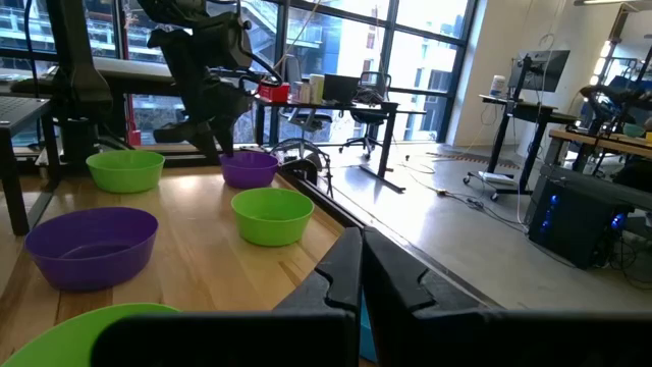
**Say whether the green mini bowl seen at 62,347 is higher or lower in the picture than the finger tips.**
Lower.

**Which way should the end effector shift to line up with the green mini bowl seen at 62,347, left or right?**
Left.

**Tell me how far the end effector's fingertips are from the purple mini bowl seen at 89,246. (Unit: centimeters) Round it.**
Roughly 41 cm.

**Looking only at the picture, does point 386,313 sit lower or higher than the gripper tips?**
Lower.

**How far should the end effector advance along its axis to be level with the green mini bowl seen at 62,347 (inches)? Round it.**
Roughly 3 in.

